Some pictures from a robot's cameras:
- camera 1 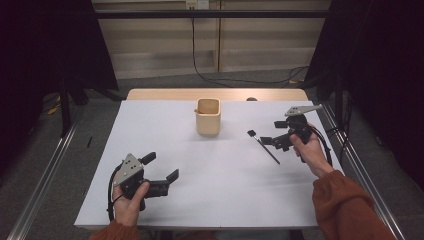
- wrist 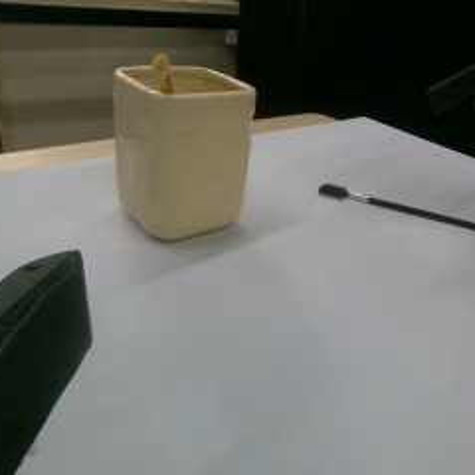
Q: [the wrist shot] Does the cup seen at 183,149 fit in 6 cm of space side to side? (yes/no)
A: No
